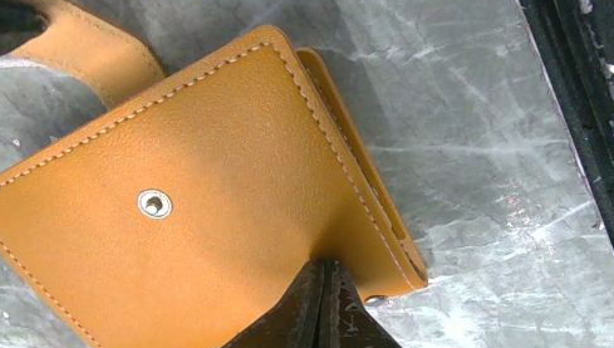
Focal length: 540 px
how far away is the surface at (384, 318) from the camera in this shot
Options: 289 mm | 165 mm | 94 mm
165 mm

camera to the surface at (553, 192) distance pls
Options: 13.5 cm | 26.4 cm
13.5 cm

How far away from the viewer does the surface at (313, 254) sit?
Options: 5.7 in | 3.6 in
5.7 in

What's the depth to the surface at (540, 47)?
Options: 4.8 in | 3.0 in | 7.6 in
4.8 in

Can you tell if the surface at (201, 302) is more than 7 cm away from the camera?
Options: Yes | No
Yes

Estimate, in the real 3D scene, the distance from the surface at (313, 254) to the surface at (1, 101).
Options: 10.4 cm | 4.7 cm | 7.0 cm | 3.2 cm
10.4 cm

